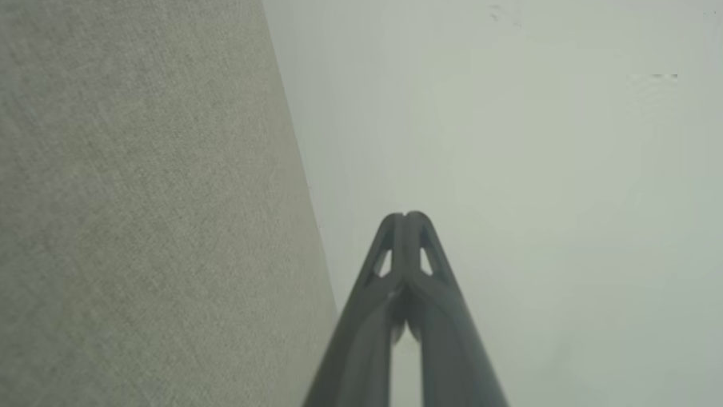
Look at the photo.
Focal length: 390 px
Query: Is the point at (x=593, y=165) less than 100 centimeters away from where the picture was taken? Answer in JSON.
Result: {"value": true}
Query: Identify the one closer to the camera: the point at (x=692, y=369) or the point at (x=641, y=126). Answer in JSON.
Result: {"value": "point at (x=641, y=126)"}
Query: Guess how far the point at (x=413, y=188) is from the lens. (Unit: cm) A rough figure will do. Answer in JSON.
Result: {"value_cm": 69}
Query: i need the depth for the point at (x=618, y=317)
(Unit: cm) A rough figure will do. Answer in JSON.
Result: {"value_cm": 76}
Query: What's the distance from my viewpoint to the point at (x=402, y=69) (cm)? A rough figure will do. Answer in JSON.
Result: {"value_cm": 57}
Query: In the actual world, the point at (x=110, y=240) is how far from the point at (x=641, y=126) (cm)? A rough figure will do. Answer in JSON.
Result: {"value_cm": 68}
